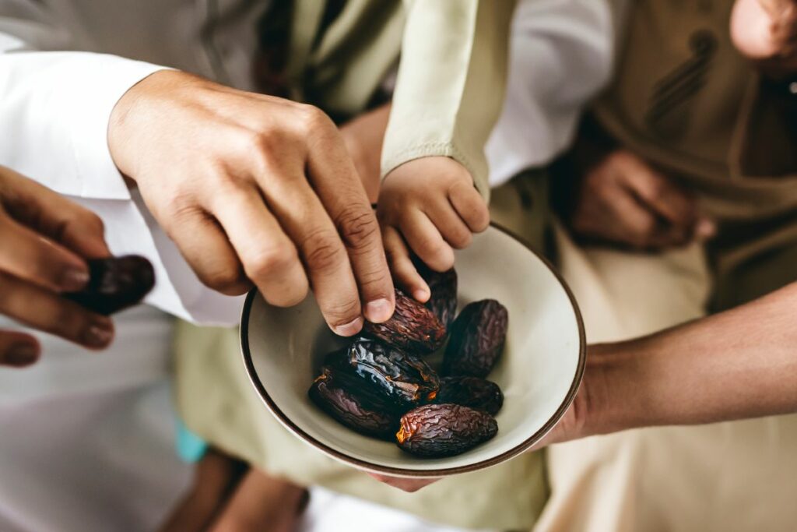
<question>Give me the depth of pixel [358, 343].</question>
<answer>about 38.3 cm</answer>
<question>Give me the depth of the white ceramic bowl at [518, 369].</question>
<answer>about 40.3 cm</answer>
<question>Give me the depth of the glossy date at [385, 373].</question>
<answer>about 37.9 cm</answer>
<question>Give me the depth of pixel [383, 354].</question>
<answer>about 38.0 cm</answer>
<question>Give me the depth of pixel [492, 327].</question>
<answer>about 40.5 cm</answer>
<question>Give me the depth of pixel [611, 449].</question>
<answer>about 50.9 cm</answer>
